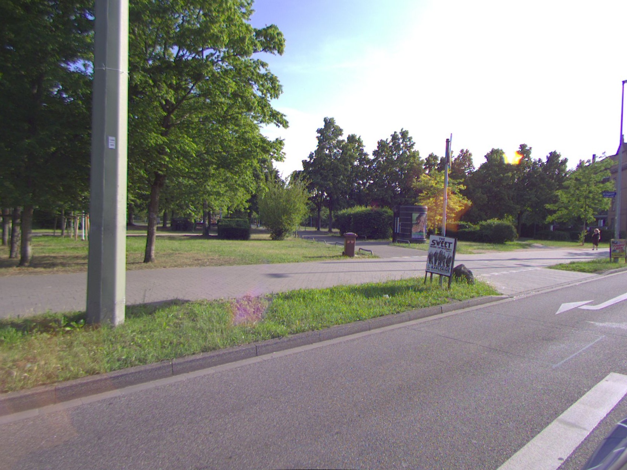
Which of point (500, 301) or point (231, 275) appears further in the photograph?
point (231, 275)

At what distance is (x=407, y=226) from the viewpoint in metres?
27.6

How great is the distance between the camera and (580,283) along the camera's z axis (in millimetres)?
11376

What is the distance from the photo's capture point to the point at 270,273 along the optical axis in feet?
31.8

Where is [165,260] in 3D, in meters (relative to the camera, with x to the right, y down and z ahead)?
(-4.37, 0.73, 11.56)

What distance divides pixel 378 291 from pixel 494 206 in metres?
53.4

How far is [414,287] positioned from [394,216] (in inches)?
840

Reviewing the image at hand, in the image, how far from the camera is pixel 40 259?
11106 millimetres

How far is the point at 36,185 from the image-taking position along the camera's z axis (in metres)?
9.47

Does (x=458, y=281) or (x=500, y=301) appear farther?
(x=458, y=281)

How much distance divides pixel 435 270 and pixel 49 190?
9.24m

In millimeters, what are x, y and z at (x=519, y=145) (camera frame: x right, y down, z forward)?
(29958, -12557, 56021)

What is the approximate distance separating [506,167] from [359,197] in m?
22.9

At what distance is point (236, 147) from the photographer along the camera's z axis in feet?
39.4

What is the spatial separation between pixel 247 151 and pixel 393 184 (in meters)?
44.7

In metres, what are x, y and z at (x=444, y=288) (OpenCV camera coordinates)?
(2.92, 1.15, 8.68)

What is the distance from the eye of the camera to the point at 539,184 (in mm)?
54194

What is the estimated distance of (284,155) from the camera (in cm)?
1339

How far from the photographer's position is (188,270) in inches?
382

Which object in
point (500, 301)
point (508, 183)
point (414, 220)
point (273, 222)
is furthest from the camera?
point (508, 183)

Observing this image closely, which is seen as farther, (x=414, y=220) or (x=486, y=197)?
(x=486, y=197)

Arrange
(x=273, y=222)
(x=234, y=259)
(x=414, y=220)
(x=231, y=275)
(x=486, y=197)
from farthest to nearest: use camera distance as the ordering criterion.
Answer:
(x=486, y=197)
(x=273, y=222)
(x=414, y=220)
(x=234, y=259)
(x=231, y=275)

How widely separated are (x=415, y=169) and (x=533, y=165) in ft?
64.9
